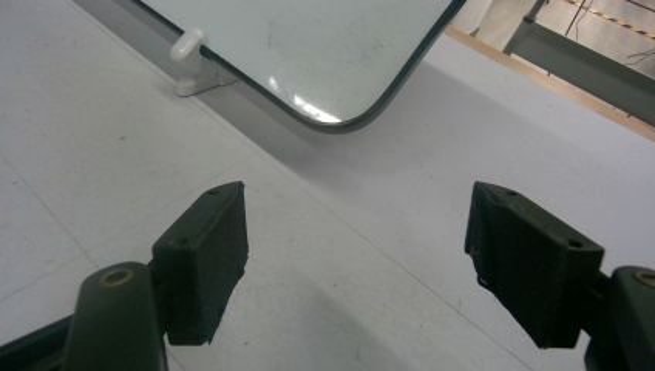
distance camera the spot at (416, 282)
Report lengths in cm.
Maybe 16.1cm.
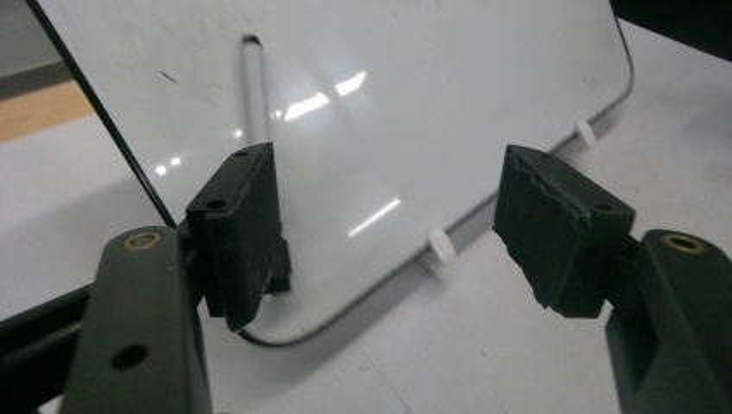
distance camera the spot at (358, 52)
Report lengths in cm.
Maybe 20.8cm.
